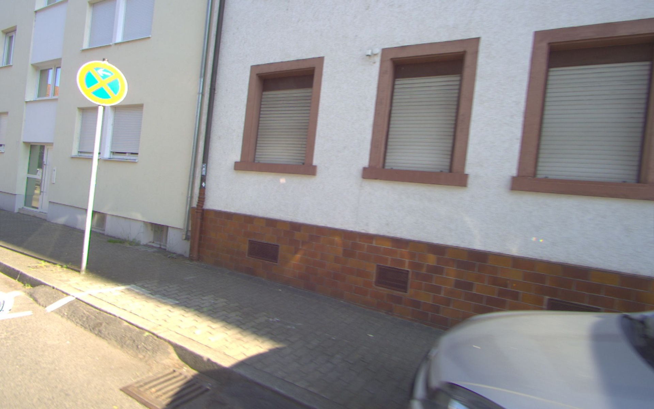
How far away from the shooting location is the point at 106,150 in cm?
840

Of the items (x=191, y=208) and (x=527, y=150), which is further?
(x=191, y=208)

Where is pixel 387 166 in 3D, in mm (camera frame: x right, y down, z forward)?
(873, -665, 4940)

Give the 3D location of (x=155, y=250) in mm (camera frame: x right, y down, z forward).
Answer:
(-3726, 765, 7220)

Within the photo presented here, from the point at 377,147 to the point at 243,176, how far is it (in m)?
2.57

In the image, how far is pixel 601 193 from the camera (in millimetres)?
3638

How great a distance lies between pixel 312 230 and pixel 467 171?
2.38 metres

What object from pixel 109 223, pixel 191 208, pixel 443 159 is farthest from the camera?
pixel 109 223

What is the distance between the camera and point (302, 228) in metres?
5.33

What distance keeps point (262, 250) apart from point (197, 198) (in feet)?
5.99

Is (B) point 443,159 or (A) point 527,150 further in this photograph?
(B) point 443,159

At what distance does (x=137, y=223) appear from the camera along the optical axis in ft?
25.3

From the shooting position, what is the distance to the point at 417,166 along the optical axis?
474 centimetres

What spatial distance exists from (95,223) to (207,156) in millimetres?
4774

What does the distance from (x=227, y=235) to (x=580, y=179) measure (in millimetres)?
5289

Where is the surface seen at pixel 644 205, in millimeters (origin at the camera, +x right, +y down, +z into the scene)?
(3316, -82, 3521)

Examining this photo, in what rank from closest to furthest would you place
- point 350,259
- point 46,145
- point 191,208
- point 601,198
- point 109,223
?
point 601,198 < point 350,259 < point 191,208 < point 109,223 < point 46,145

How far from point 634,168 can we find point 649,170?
188 mm

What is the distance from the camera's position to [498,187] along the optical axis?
4163 millimetres

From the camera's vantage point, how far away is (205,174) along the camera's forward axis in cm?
638

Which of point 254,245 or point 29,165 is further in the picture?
point 29,165

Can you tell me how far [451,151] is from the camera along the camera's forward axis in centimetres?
455

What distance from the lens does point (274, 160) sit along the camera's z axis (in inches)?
235
